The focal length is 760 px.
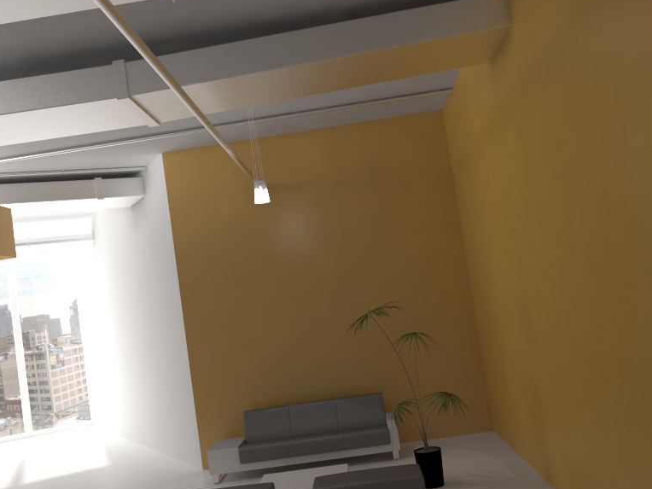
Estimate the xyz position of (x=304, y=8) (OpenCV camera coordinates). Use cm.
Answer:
(-18, -197, 633)

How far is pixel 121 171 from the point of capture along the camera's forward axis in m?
11.6

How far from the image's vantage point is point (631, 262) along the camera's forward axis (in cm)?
440

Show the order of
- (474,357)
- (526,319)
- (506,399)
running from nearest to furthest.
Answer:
1. (526,319)
2. (506,399)
3. (474,357)

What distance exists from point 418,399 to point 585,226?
5771mm

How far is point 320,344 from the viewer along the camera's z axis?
10.5 m

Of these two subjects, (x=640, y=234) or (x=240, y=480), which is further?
(x=240, y=480)

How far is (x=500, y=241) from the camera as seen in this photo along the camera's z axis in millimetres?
8019

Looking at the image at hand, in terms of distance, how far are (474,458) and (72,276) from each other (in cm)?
1192

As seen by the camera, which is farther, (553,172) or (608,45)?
(553,172)

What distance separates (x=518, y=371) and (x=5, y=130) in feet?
18.6

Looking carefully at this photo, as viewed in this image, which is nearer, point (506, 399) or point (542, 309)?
point (542, 309)

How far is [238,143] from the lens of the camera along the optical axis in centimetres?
1077

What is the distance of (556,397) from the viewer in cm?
660

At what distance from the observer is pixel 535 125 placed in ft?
19.7

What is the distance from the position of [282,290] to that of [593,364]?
577 centimetres

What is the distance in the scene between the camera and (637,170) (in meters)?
4.12

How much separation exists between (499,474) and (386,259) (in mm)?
3548

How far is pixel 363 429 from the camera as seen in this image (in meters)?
9.48

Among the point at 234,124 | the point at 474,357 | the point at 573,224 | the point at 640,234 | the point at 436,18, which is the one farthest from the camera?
the point at 474,357

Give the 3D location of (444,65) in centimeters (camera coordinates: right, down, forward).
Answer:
(110, -167, 710)

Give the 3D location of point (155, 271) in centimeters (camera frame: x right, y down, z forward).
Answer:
(-263, 42, 1165)

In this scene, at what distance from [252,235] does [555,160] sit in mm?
5785
